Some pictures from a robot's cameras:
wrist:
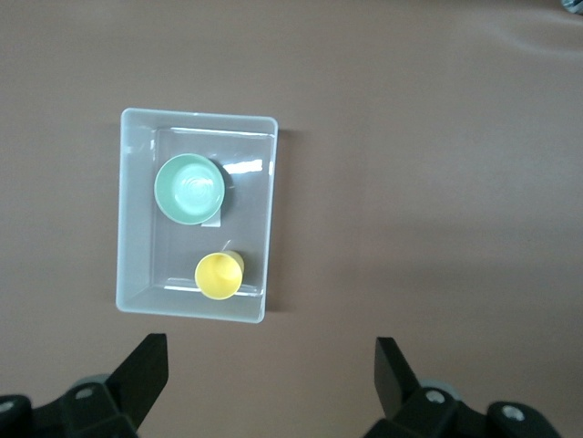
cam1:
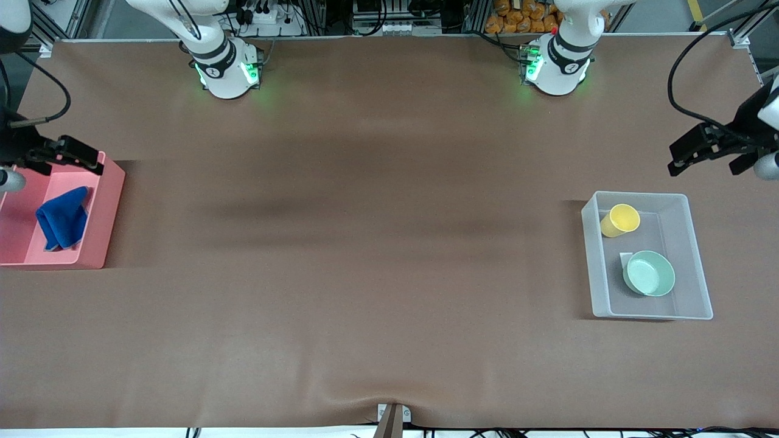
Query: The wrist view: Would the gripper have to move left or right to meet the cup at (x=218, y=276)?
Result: left
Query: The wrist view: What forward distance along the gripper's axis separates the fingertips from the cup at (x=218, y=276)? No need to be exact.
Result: 42 centimeters
